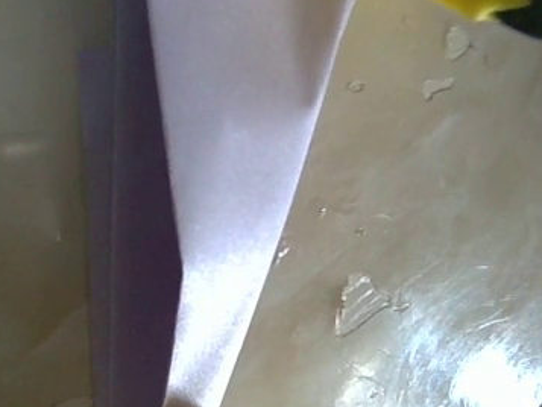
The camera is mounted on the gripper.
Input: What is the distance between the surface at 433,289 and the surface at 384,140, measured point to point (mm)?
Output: 46 mm
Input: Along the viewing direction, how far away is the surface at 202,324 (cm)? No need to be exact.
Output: 9 cm
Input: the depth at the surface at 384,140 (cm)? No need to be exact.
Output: 12 cm
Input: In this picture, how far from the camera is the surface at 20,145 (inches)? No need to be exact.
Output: 3 in
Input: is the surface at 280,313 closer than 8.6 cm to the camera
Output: no
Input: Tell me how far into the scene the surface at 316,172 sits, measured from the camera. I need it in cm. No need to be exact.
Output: 11 cm
